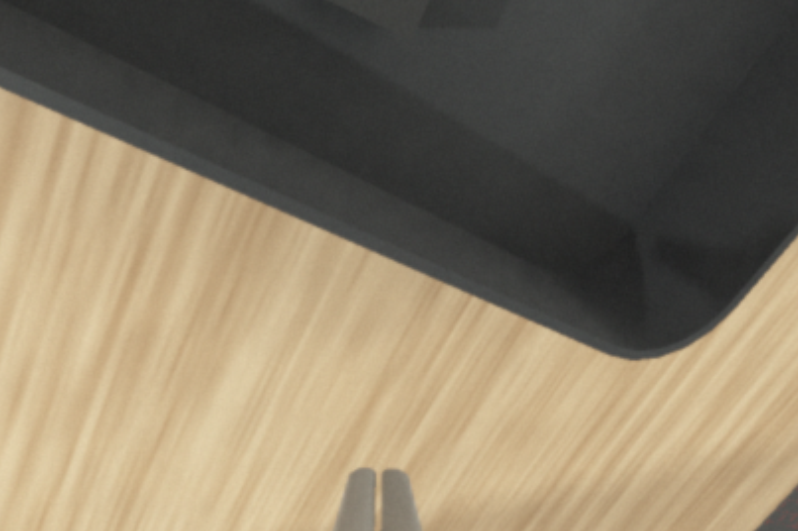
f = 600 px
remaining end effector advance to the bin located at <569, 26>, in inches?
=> 5 inches
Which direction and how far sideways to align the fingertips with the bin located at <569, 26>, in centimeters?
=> Right by 6 centimeters
